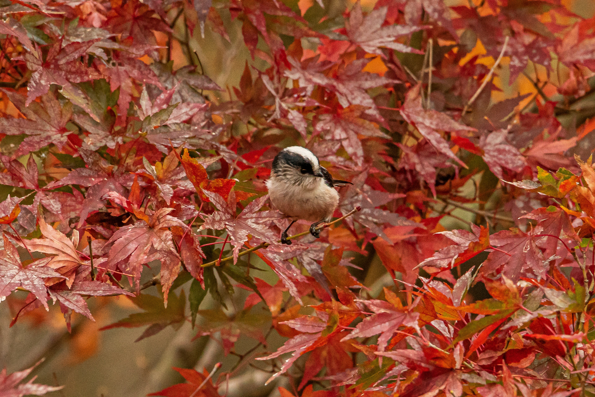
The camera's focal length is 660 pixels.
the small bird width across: 4.6 centimetres
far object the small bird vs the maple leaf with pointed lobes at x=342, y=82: the maple leaf with pointed lobes
